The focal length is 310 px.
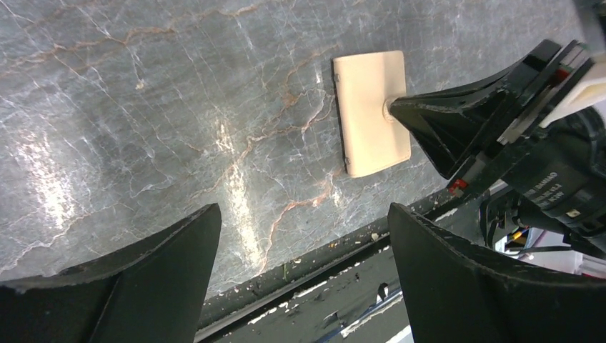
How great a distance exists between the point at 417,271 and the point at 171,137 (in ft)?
0.563

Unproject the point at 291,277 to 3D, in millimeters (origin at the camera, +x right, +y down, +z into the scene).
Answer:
(-15, 94, 279)

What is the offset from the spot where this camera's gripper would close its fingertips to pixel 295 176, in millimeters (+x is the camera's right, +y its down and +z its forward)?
(-9, -15, 111)

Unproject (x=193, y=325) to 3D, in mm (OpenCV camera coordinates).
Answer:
(-42, 56, 112)

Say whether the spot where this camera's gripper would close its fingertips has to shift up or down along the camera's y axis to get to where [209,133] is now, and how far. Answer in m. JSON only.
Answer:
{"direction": "up", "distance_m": 0.046}

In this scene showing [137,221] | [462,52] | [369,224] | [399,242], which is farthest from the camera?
[462,52]

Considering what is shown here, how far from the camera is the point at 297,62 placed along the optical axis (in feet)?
0.810

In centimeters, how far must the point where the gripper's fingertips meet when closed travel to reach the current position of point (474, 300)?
8.8

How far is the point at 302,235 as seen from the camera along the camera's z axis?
0.273m

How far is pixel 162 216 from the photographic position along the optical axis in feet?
0.687

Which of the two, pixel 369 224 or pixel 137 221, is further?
pixel 369 224

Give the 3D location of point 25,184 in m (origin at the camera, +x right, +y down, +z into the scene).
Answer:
(-0.156, 0.006, 0.169)

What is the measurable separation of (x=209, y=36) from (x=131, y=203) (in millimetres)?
122

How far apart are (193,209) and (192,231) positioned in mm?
116

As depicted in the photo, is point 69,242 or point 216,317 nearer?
point 69,242

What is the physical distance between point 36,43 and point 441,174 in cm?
27.5

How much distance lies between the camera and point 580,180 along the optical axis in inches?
6.71

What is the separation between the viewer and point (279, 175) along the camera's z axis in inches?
9.93

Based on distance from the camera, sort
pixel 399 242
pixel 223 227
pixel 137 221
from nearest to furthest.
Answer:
pixel 399 242 < pixel 137 221 < pixel 223 227

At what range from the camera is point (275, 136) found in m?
0.246

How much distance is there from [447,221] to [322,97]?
0.789 feet

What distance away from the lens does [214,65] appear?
0.214m

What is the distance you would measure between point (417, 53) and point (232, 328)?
0.312 m

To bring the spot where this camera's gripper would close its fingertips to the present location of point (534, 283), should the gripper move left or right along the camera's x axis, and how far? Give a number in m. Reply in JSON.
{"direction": "right", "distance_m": 0.043}

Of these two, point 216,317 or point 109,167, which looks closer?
point 109,167

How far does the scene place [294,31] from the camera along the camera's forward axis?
0.242 m

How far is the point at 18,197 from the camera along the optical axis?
0.552ft
